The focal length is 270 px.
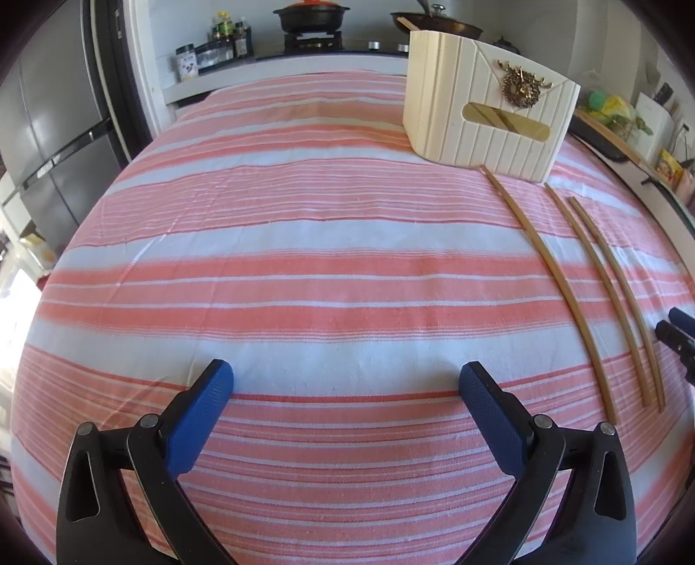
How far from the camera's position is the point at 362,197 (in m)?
0.180

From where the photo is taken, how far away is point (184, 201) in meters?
0.184

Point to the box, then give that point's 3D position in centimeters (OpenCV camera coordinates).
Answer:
(486, 121), at (12.2, -14.3, 17.6)

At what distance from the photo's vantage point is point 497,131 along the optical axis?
17.9 centimetres

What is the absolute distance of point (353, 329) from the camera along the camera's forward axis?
12.1cm

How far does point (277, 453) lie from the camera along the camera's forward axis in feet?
0.289

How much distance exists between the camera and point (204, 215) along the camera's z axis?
0.171 metres

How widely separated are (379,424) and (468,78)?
0.239 meters

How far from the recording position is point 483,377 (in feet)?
0.289

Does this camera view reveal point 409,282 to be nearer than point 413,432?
No

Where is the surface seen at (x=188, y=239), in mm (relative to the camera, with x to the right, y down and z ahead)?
(-106, -33, 157)

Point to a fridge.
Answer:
(47, 131)

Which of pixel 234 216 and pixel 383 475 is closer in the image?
pixel 383 475

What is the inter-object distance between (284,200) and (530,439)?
18.8 cm

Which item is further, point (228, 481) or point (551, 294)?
point (551, 294)

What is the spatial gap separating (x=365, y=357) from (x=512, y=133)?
0.230m

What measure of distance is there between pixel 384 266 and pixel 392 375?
0.196 ft

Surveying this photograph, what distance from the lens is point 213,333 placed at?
11.8cm

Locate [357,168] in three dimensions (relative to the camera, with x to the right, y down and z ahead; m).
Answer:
(0.010, -0.096, 0.202)
